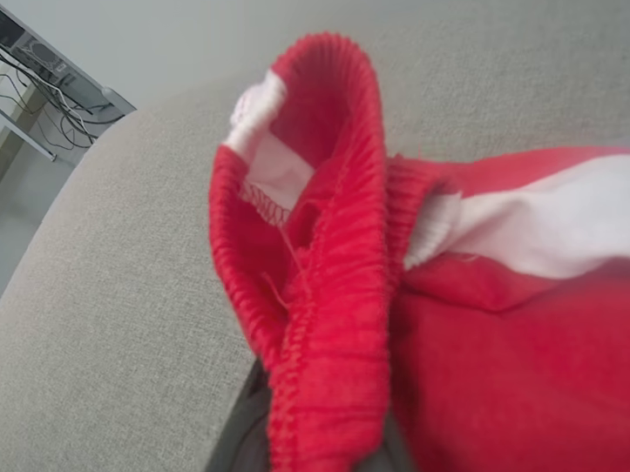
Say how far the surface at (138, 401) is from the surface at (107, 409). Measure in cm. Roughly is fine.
Approx. 3 centimetres.
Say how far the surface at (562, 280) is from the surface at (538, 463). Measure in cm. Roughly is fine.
Approx. 5 centimetres.
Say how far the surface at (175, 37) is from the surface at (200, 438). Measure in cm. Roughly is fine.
Approx. 77 centimetres.
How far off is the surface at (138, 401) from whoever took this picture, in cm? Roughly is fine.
Approx. 21 centimetres.
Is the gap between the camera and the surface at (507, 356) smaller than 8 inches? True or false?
True.
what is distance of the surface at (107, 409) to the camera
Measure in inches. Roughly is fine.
Approx. 9 inches.
